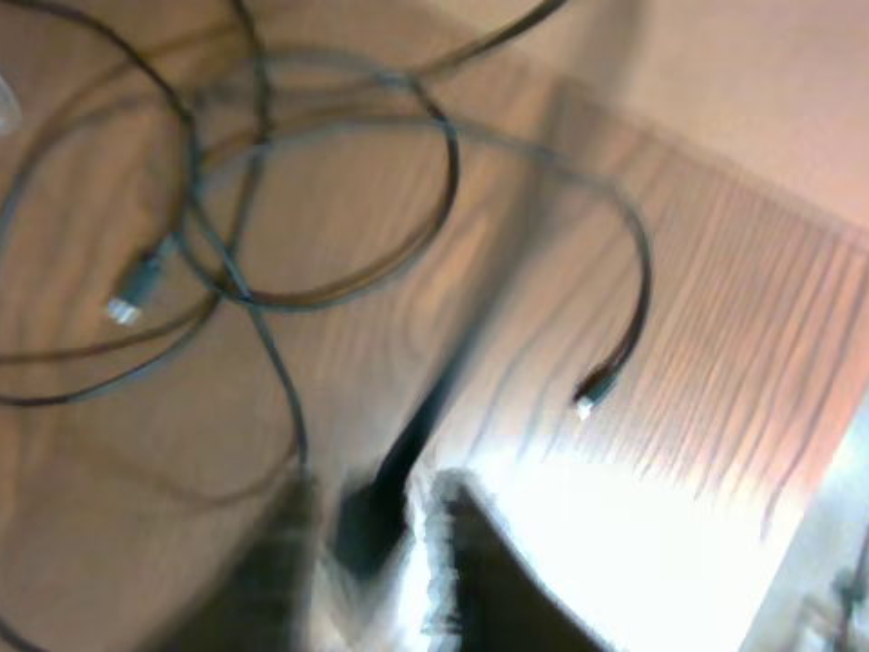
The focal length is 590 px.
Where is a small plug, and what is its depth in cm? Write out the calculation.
Position in the image: (142, 278)
Edge pixels: (117, 320), (154, 254)
Size in pixels = sqrt((154 - 117)^2 + (320 - 254)^2) = 76 px
Real size ≈ 4.4 cm
Distance = focal length * real size / size in pixels = 590 * 4.4 / 76 = 34.2 cm
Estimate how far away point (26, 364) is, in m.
0.339
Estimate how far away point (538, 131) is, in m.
0.352
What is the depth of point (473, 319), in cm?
35.5
